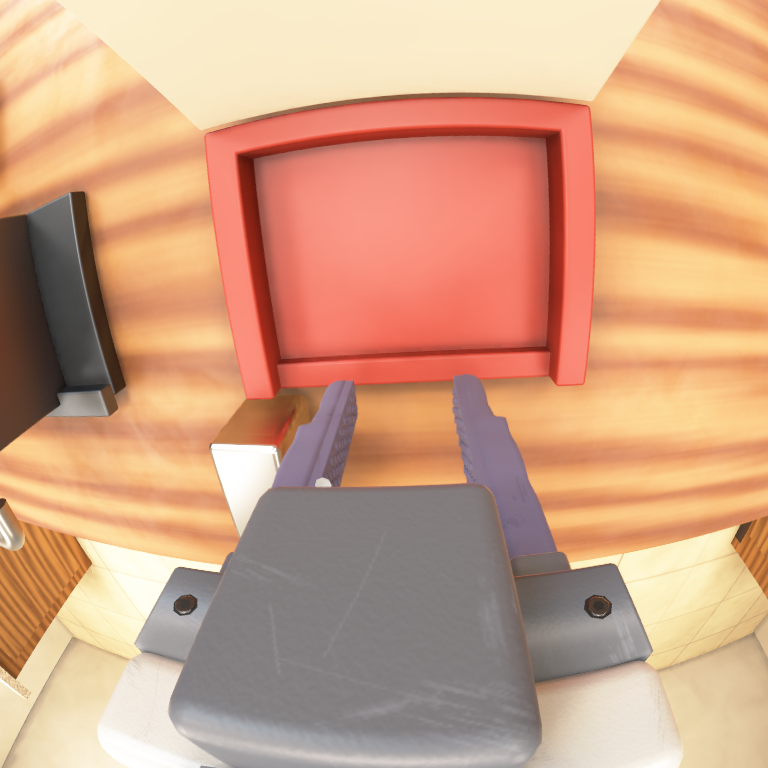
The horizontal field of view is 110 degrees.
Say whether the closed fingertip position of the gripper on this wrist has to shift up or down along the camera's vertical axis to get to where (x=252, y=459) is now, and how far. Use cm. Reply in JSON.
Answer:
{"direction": "down", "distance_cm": 3.2}

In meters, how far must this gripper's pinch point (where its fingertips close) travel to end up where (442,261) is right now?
0.072

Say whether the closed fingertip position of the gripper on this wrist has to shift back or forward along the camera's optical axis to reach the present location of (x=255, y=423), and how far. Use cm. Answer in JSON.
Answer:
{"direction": "forward", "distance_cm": 3.4}

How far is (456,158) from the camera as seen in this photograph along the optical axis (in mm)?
167

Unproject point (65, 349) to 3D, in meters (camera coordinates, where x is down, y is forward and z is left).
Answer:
(-0.024, 0.217, 0.224)

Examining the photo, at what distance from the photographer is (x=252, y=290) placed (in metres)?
0.180

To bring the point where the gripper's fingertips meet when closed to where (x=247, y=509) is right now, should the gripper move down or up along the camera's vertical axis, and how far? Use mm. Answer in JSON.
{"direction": "down", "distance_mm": 63}

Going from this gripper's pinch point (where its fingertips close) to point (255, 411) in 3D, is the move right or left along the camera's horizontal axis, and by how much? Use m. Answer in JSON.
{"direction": "left", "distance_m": 0.080}

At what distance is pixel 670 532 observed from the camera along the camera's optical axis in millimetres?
270

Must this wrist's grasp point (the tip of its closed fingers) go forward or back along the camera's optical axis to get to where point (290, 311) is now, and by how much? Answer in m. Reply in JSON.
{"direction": "forward", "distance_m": 0.037}

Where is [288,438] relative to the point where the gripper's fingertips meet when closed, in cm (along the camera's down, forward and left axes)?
(2.3, 2.7, 5.7)

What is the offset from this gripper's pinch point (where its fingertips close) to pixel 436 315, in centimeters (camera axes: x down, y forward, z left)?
(-4.0, 3.3, -1.8)

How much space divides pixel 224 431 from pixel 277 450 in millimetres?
35

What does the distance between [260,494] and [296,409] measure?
0.168ft

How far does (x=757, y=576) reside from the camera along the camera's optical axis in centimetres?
106.1

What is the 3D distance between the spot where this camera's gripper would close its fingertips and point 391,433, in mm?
78

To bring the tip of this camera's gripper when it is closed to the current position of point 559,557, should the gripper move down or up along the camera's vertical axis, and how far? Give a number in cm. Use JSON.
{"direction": "down", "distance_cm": 3.0}

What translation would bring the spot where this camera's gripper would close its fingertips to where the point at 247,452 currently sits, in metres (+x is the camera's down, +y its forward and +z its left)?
(0.028, 0.014, 0.075)

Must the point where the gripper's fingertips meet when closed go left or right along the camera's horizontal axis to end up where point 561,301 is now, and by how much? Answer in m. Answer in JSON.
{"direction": "right", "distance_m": 0.076}
